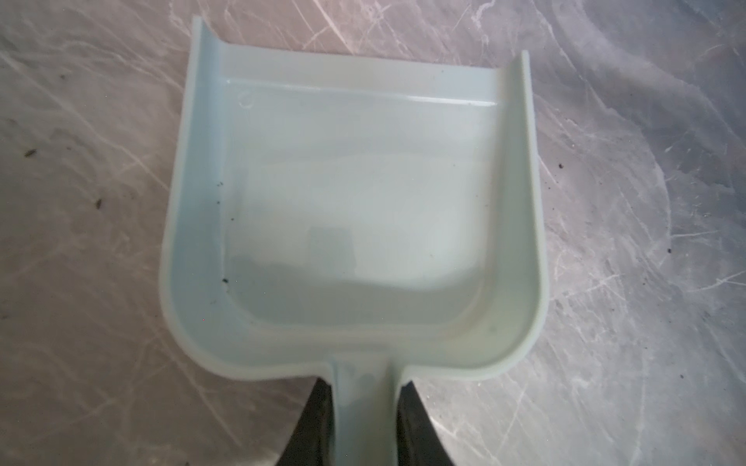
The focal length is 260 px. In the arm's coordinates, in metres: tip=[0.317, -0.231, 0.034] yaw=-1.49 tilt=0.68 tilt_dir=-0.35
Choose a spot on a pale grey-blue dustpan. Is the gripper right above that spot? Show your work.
Pale grey-blue dustpan: at (355, 194)
Where the gripper would land: (362, 378)
Gap right in the image ≈ 0.002 m
Gap up in the image ≈ 0.068 m
Image right, in the arm's axes = (cos(yaw), sin(yaw)) = (cos(-1.49), sin(-1.49)) = (0.081, -0.997)
Image up, in the arm's axes = (-sin(yaw), cos(yaw)) = (0.997, 0.081)
Move = gap right * image right + gap up * image up = 0.002 * (0.081, -0.997) + 0.068 * (0.997, 0.081) = (0.068, 0.004) m
Goal = tip + move = (0.317, -0.231) + (0.068, 0.004) = (0.385, -0.227) m
Length of the move = sqrt(0.068^2 + 0.004^2) = 0.068 m
Lined up (within 0.02 m)? 0.068 >= 0.02, so no
